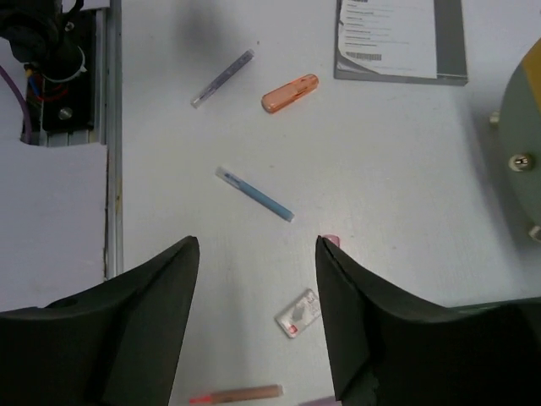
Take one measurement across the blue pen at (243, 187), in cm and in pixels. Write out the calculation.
Actual size ~ 12.1 cm
Endpoints: (216, 169), (292, 218)
Size in pixels = sqrt((292 - 216)**2 + (218 - 169)**2) = 90 px
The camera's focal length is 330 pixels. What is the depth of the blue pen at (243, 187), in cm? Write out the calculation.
Distance from the camera = focal length * actual size / size in pixels = 330 * 12.1 / 90 = 44.4 cm
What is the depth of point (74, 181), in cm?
44.5
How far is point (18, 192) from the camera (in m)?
0.444
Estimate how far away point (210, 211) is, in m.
0.432
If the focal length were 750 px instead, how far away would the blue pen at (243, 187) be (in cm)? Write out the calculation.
Distance from the camera = focal length * actual size / size in pixels = 750 * 12.1 / 90 = 100.8 cm
